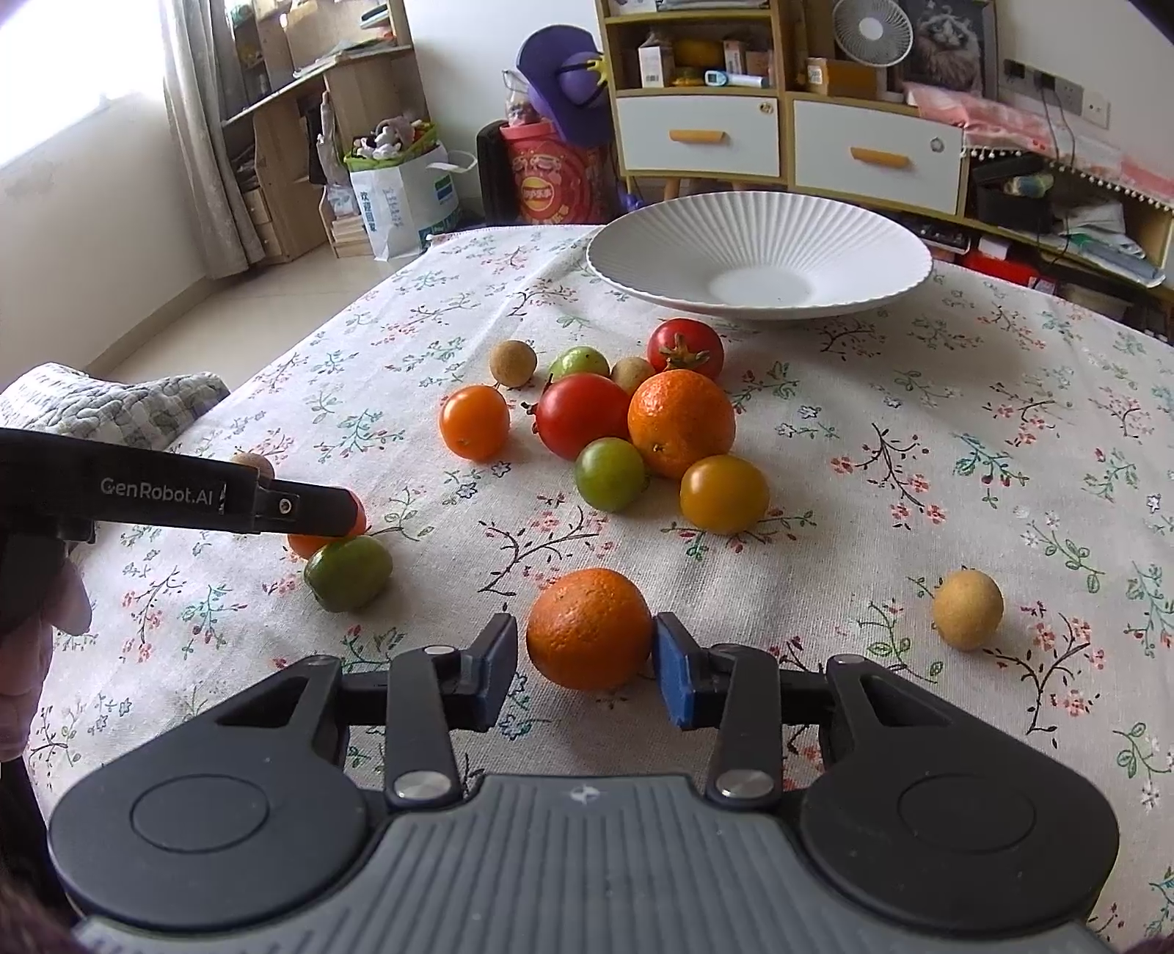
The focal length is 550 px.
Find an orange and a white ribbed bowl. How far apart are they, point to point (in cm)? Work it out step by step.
Orange: pixel (588, 630), depth ≈ 12.6 cm
White ribbed bowl: pixel (760, 256), depth ≈ 33.7 cm
Difference across the image ≈ 23.2 cm
Depth difference = 33.7 - 12.6 = 21.1 cm
Straight-line distance = sqrt(difference across the image^2 + depth difference^2) = sqrt(23.2^2 + 21.1^2) = 31.4 cm
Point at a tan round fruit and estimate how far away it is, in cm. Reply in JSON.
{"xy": [968, 601], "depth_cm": 13.6}
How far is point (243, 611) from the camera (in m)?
0.20
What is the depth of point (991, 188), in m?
0.72
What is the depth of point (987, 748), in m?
0.05
